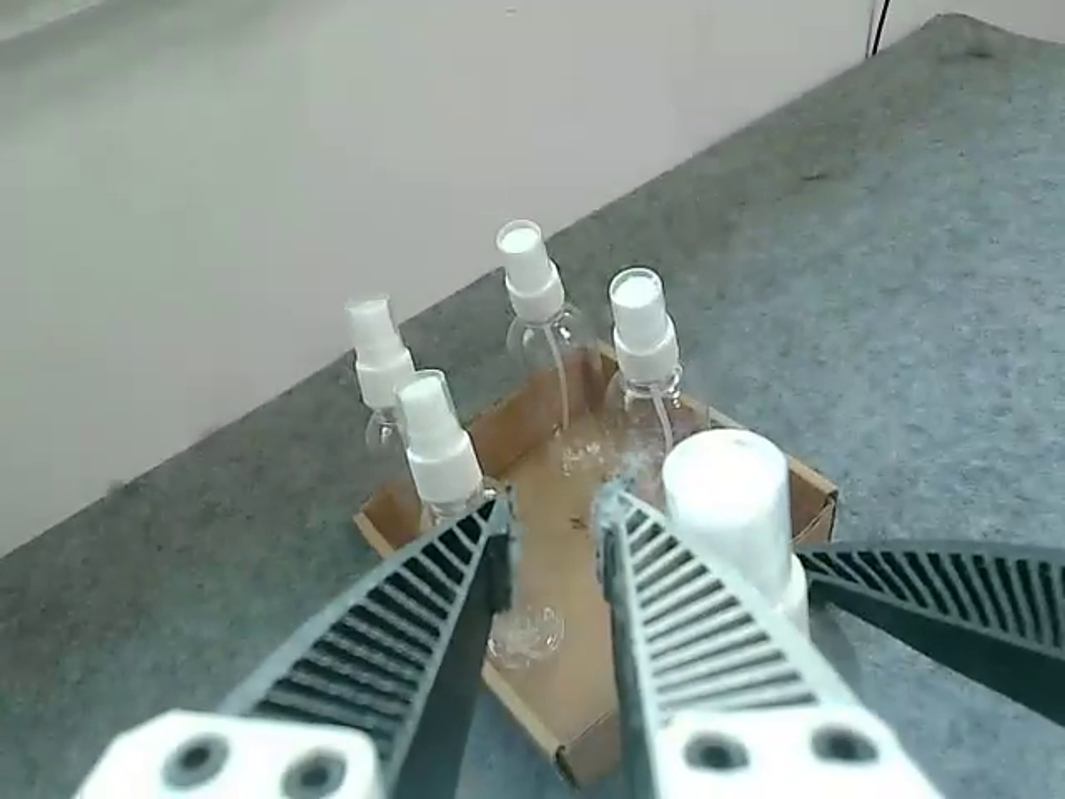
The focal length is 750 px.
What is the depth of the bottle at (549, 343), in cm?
34.3
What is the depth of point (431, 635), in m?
0.101
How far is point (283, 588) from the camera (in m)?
0.383
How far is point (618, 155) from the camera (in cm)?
55.1
